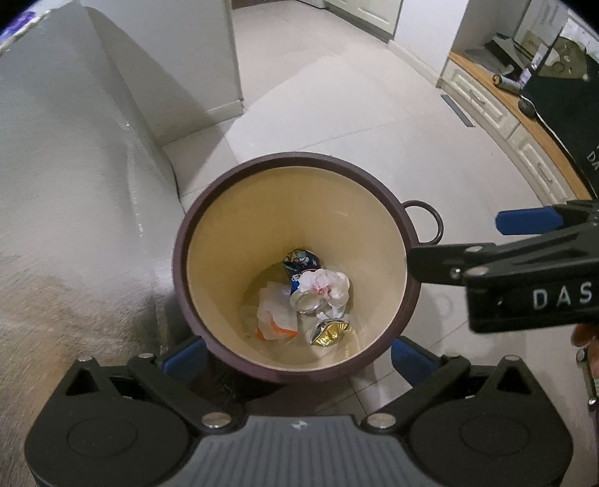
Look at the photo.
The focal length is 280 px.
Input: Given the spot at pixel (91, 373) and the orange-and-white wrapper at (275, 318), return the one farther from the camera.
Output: The farther one is the orange-and-white wrapper at (275, 318).
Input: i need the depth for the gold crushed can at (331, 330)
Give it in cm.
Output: It's 46.4 centimeters away.
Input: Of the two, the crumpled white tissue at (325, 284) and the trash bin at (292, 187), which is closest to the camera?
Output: The trash bin sits closer.
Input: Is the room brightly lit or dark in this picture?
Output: Brightly lit
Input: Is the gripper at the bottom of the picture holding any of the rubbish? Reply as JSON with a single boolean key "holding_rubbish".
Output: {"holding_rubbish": false}
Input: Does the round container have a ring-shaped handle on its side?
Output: Yes, a dark ring-shaped handle sticks out from its right side.
